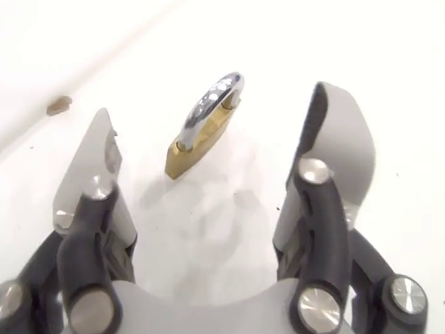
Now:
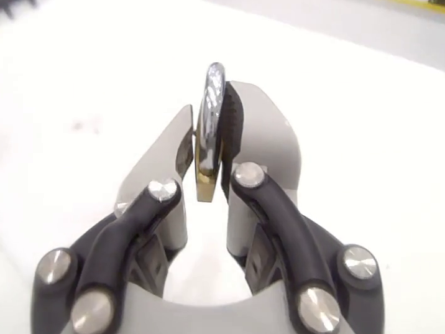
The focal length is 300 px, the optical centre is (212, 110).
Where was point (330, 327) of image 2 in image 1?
on the gripper
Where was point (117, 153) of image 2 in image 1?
[59, 14]
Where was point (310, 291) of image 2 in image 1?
on the gripper
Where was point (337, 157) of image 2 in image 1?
[342, 53]
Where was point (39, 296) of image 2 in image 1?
on the gripper
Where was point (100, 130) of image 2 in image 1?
out of view
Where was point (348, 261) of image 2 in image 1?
on the gripper
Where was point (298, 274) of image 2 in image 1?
on the gripper
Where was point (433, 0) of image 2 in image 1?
out of view
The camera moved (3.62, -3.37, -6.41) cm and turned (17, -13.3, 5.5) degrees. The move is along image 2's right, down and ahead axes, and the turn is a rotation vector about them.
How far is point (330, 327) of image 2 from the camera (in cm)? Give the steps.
In image 1: it moves with the camera, so can't triangulate
Estimated depth ≈ 6.1 cm
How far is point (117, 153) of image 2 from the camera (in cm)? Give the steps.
In image 1: (59, 14)
Lens distortion: small
With the camera's turn undone = (59, 14) rotated by (-17, 13.3, -5.5) degrees = (140, 120)
Disparity in y = 120 − 153 = -33 px
Pixels from centre = 120 − 110 = 10 px
Depth = (focal length × move down − pixels from centre × move ahead) / disparity = (300 × (-3.37) − 10 × (-6.41)) / (-33) = (-1011 − (-64.1)) / (-33) = -946.9 / (-33) = 28.7 cm
